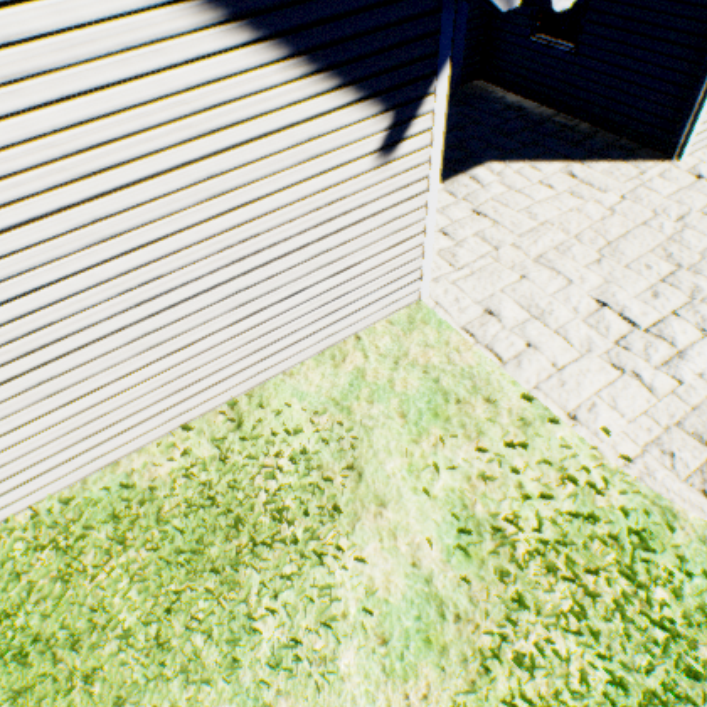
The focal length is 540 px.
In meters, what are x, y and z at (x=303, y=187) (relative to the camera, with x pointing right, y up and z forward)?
(-0.42, 1.40, 4.36)

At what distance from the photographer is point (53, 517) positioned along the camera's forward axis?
15.5ft

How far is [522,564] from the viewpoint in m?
4.57

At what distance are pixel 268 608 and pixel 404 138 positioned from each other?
13.2ft

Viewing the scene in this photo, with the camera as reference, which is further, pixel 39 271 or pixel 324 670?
pixel 324 670

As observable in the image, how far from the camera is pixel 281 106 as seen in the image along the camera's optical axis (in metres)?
3.76

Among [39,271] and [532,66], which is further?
[532,66]

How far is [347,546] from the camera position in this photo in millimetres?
4597

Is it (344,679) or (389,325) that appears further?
(389,325)

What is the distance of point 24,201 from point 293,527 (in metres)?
3.30

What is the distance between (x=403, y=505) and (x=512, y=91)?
8.37m

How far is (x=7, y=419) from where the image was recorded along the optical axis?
4107 millimetres

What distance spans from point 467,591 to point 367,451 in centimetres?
138

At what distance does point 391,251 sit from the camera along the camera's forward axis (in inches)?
220

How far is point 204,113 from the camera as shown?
3442mm

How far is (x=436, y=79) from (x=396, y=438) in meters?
3.25

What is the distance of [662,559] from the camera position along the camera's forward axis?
15.1 feet

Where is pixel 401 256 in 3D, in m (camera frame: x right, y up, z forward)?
(0.49, 1.06, 5.74)

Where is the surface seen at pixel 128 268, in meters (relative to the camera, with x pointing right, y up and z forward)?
(-1.70, 0.65, 3.87)

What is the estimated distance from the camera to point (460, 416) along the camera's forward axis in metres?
5.44

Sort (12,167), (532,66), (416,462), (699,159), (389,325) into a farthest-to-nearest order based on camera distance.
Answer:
(532,66), (699,159), (389,325), (416,462), (12,167)

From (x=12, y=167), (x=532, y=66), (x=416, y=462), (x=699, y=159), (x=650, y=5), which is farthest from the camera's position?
(x=532, y=66)

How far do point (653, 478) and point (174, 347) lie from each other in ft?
14.0
